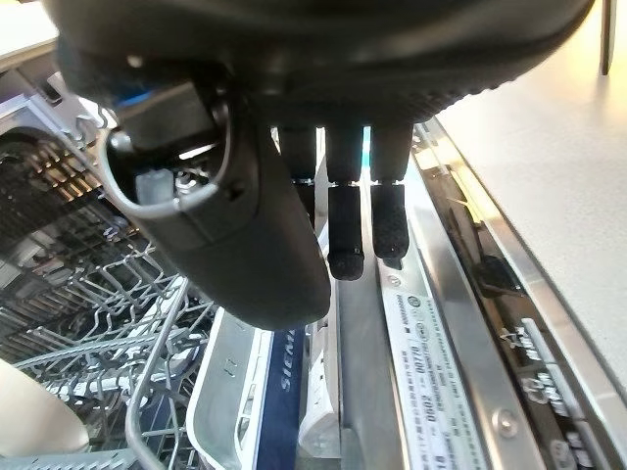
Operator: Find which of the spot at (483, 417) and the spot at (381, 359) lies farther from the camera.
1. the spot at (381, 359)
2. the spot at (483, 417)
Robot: 1
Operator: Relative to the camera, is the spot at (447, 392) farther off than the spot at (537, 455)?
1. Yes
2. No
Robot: 1
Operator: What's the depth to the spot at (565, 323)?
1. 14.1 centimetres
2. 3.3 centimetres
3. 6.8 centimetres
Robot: 1
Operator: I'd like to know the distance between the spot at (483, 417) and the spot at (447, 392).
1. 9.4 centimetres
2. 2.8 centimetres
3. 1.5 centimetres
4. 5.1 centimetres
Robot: 3
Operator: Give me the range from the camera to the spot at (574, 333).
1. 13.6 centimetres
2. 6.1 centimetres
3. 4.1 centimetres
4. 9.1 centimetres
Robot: 1
